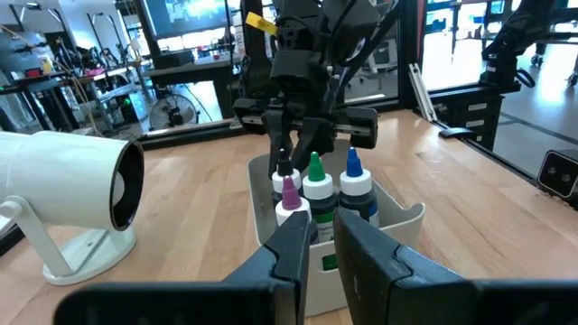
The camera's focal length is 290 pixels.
<question>Estimate the distance from the fingertips to the white cylinder near (67, 165). Roughly is fine.</question>
<answer>Approximately 30cm.</answer>
